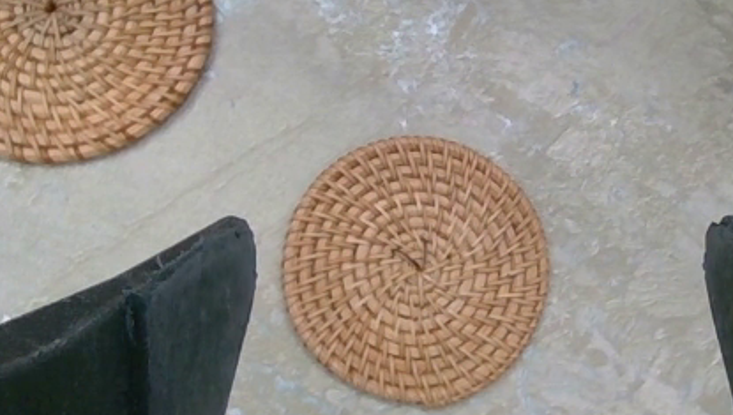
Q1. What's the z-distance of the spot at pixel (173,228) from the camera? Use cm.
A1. Roughly 28.7 cm from the viewpoint.

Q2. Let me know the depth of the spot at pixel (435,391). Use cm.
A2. 28.2 cm, roughly.

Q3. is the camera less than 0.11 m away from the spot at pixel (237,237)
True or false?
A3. False

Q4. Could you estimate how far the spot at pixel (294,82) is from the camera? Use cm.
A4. It's roughly 29.5 cm from the lens.

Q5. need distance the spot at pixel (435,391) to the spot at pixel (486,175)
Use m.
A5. Best guess: 0.082 m.

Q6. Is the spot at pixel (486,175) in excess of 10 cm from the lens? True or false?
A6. True

